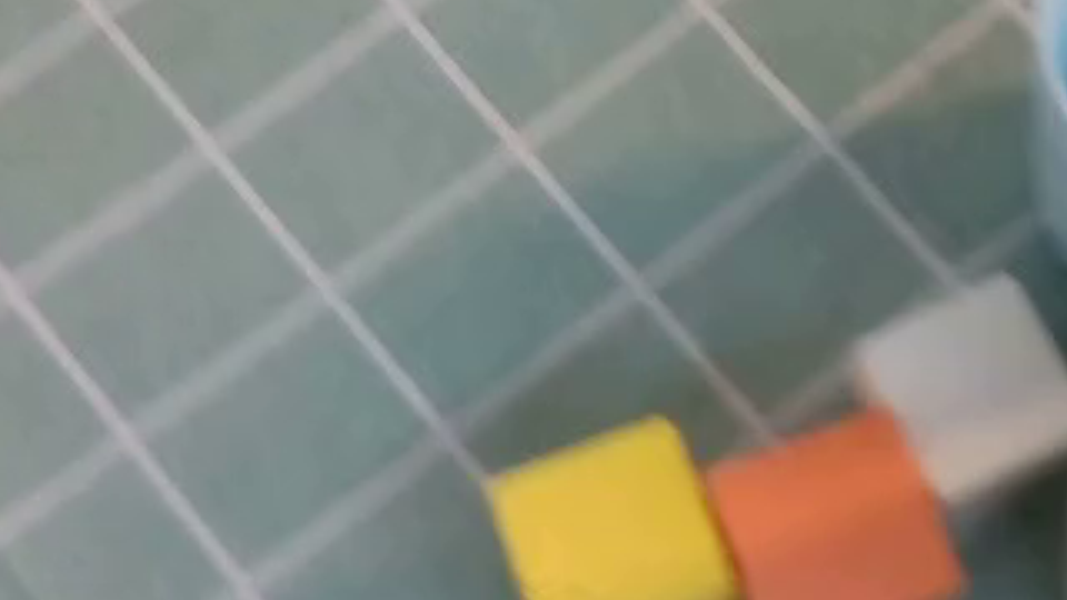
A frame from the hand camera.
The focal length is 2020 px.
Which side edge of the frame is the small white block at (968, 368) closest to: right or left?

Right

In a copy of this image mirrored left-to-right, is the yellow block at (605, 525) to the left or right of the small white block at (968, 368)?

Right

